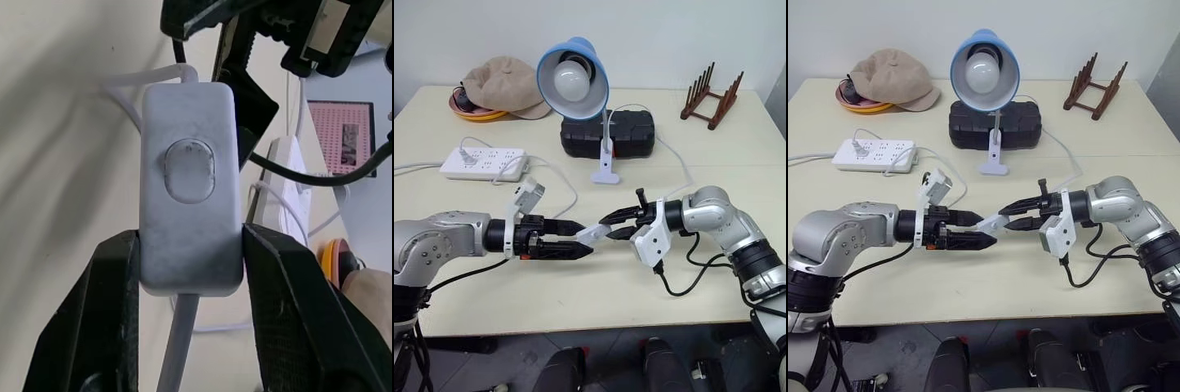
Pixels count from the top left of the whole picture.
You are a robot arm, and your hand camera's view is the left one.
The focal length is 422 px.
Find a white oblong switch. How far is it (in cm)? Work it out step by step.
Position in the image: (188, 192)
Endpoints: (189, 139), (189, 203)
Span in pixels = 203 − 139 = 64 px
Actual span ≈ 1.5 cm
Depth = focal length × actual span ÷ span in pixels = 422 × 1.5 ÷ 64 = 9.9 cm
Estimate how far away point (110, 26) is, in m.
0.248
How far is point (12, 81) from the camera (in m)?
0.182
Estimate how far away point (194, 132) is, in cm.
10.2
